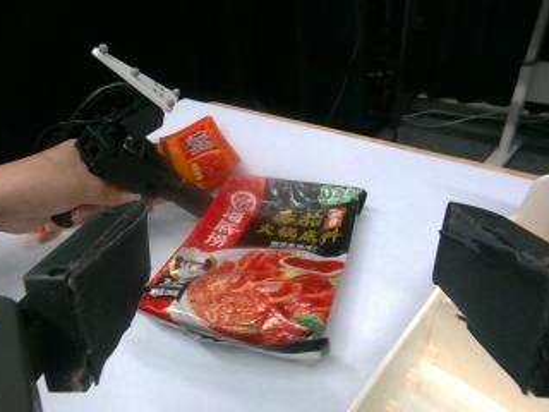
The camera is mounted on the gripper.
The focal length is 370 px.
Is the packet at (261, 275) at less than 20in from the camera?
[a] No [b] Yes
Answer: b
Please tell me the depth of the point at (494, 54) as seen from the camera.
[a] 25.1in [b] 36.1in [c] 51.9in [d] 74.7in
Answer: d
What's the distance from my viewpoint to the point at (108, 196)?
[a] 17.9in [b] 12.6in [c] 8.8in
Answer: b
Please give distance of the point at (108, 196) from the packet at (261, 275).
[a] 6.1in [b] 3.4in
Answer: a
Which is the more faraway one, the point at (45, 110) or the point at (484, 160)?
[a] the point at (45, 110) [b] the point at (484, 160)
Answer: b
please estimate depth for the point at (273, 163)
[a] 9.0in [b] 19.2in [c] 4.2in [d] 41.0in
Answer: b
Looking at this photo, what's the depth of the point at (263, 212)?
[a] 14.1in [b] 22.9in [c] 8.7in [d] 37.2in
Answer: a
